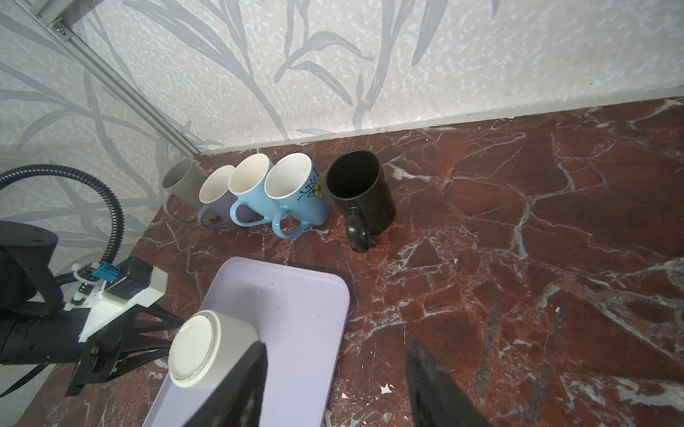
(1) Work out how far left or right the handle at (357,226) is from the claw. Use inches. Digits only. Count left as positive.
Solution: -1.3
(2) Measure the sideways offset of the black mug at (355,171) from the jaws. Use inches. Digits only. Use signs: + is left.
Solution: -1.4
(3) What's the remaining forward stroke to the black mug at (355,171), in inches? Digits only.
Solution: 11.2
(4) how far forward along the gripper's axis is the handle at (357,226) relative to the finger tips
Use inches. Digits only.
Solution: 8.1
